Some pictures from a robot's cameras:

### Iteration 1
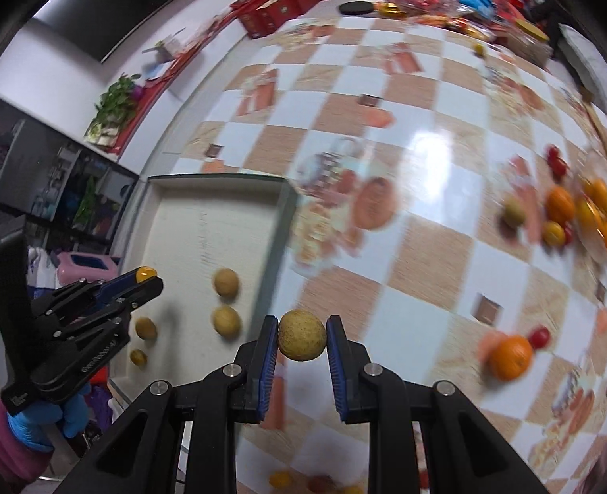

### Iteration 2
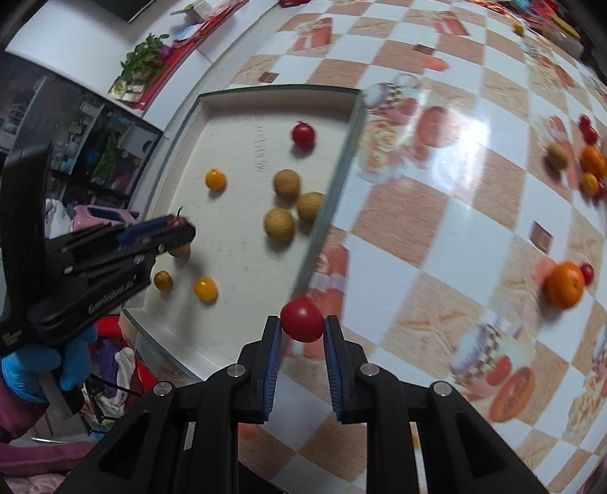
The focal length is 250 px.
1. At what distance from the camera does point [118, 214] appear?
About 106 cm from the camera.
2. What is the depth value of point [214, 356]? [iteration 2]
Somewhere near 22 cm.
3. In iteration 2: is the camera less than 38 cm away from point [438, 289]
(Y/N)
Y
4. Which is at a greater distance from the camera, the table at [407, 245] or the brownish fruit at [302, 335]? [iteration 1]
The table is the more distant one.
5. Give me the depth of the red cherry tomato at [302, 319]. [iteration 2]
11 cm or so.
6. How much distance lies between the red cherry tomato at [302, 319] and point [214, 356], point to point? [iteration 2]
~15 cm
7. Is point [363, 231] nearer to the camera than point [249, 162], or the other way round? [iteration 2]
Point [363, 231] sits closer.
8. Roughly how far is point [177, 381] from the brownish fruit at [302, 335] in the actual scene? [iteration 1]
Close to 22 cm.
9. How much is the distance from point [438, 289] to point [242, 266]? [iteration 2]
About 17 cm.
